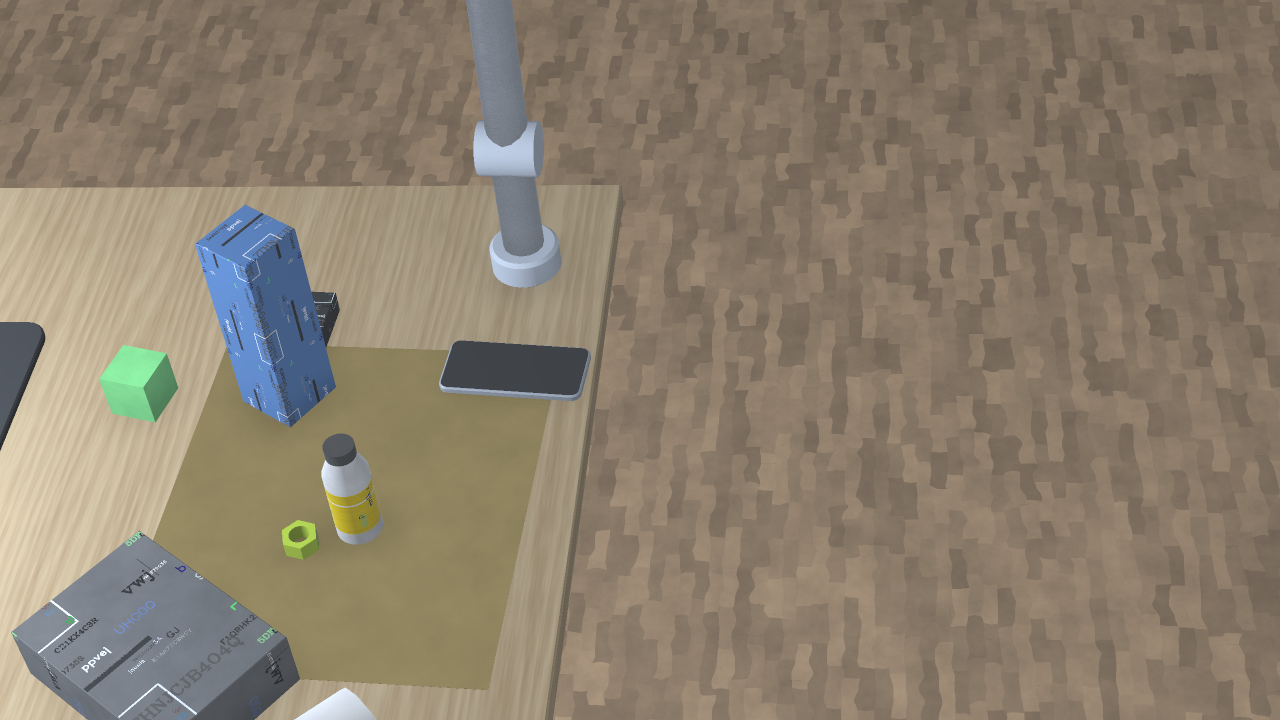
- which one is more distant point (227, 23) or the bottle @ (350, 491)
Use a full sentence.
- As for point (227, 23) and the bottle @ (350, 491), the farther away is point (227, 23).
- depth check: the nut @ (297, 533) vs point (845, 96), which is farther
Use a full sentence.
- When the nut @ (297, 533) and point (845, 96) are compared by camera distance, the farther is point (845, 96).
- What is the true 3D distance from the box @ (154, 643) to the nut @ (297, 533)? In m, please. Round it. Use a full sentence.
- As the crow flies, the box @ (154, 643) to the nut @ (297, 533) is 0.2m.
- Could you estimate how far the box @ (154, 643) is from the camera? In m, please. Round it. Use a full sentence.
- In camera coordinates, the box @ (154, 643) has a depth of 1.8m.
- Could you figure out which of the block @ (139, 383) and point (136, 675) is farther away? Use a full sentence.
- For the block @ (139, 383) versus point (136, 675), the deeper object is the block @ (139, 383).
- Camera-to-point (181, 64) range? In m, please. Round it. Use a full sentence.
- The range from the camera to point (181, 64) is 4.0m.
